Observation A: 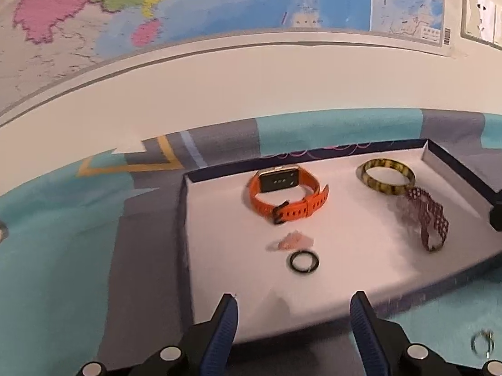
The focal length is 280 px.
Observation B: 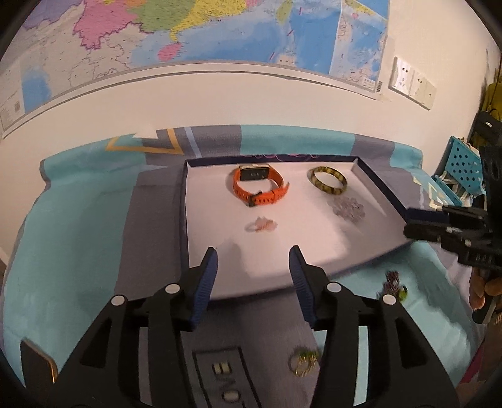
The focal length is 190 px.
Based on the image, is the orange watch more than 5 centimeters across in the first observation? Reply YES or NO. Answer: YES
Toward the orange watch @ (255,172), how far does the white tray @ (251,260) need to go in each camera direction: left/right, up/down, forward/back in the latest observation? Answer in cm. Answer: Right: 0.4 centimeters; up: 9.7 centimeters; forward: 7.8 centimeters
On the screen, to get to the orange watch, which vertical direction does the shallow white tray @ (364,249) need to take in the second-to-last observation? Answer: Up
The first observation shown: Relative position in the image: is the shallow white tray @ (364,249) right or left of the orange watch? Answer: Right
